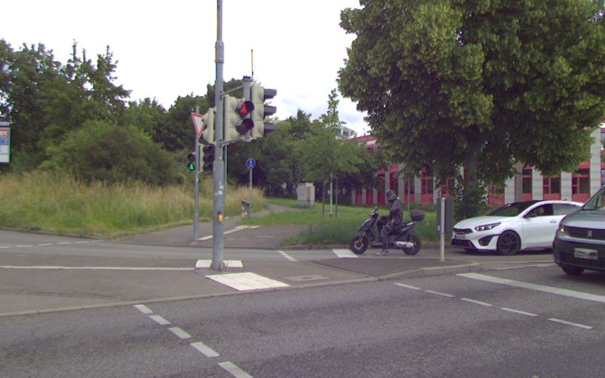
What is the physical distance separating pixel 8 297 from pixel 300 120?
220 ft

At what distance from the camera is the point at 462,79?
55.8 feet

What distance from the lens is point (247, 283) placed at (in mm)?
8617

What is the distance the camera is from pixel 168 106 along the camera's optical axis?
5716cm

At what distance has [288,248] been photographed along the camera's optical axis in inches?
626

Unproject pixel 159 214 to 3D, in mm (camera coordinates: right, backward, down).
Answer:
(-5895, -23412, 1020)

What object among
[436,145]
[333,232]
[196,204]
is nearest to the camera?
[333,232]

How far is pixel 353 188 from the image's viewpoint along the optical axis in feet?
175

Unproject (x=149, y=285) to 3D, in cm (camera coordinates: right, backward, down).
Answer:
(-229, -851, 139)

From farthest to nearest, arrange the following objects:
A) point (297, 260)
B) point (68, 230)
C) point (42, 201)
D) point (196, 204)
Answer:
point (196, 204) > point (42, 201) > point (68, 230) > point (297, 260)

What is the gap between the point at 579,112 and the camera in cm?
1659

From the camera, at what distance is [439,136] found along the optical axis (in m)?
20.4

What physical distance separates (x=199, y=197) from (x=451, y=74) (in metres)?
15.0

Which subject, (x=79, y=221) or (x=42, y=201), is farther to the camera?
(x=42, y=201)

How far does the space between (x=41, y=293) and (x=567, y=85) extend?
14.4 meters

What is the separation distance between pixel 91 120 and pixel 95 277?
21161 mm

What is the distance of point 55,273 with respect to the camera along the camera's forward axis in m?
9.48

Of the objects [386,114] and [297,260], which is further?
[386,114]

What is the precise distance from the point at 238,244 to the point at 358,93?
21.3 ft

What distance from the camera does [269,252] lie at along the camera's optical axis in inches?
556

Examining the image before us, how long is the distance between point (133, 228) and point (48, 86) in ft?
84.8

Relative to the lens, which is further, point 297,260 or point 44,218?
point 44,218

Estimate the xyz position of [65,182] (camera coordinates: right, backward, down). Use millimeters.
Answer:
(-10538, -25206, -278)
